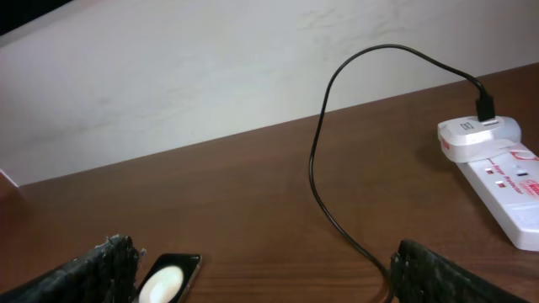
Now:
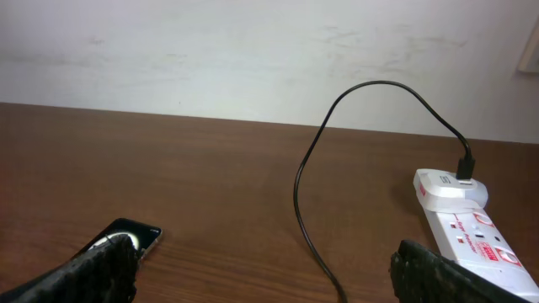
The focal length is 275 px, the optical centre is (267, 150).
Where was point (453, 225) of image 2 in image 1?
[490, 171]
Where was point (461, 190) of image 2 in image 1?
[487, 132]
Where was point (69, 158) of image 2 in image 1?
[109, 212]
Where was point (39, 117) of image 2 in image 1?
[77, 183]
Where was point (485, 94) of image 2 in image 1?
[493, 22]
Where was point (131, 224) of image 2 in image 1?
[172, 257]
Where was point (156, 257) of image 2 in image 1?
[201, 283]
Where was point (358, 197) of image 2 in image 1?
[383, 170]
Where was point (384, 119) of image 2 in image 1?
[392, 83]
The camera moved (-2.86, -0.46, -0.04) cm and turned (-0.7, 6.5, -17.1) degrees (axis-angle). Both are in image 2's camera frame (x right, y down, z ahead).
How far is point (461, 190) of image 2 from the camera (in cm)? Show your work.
Match in image 1: (487, 132)
Lens distortion: small
With the camera's turn undone = (487, 132) rotated by (0.7, -6.5, 17.1) degrees = (437, 186)
Parallax in x = 437 - 461 = -24 px
Pixels from centre = 437 - 267 = 170 px
Depth = (focal length * move right - pixels from centre * move ahead) / parallax = (275 * (-2.86) - 170 * (-0.04)) / (-24) = (-786.5 - (-6.8)) / (-24) = -779.7 / (-24) = 32.5 cm
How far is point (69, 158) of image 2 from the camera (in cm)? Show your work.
Match in image 1: (109, 212)
Lens distortion: small
With the camera's turn undone = (109, 212) rotated by (0.7, -6.5, 17.1) degrees = (53, 155)
Parallax in x = 53 - 69 = -16 px
Pixels from centre = 53 - 267 = -214 px
Depth = (focal length * move right - pixels from centre * move ahead) / parallax = (275 * (-2.86) - (-214) * (-0.04)) / (-16) = (-786.5 - 8.56) / (-16) = -795.06 / (-16) = 49.7 cm
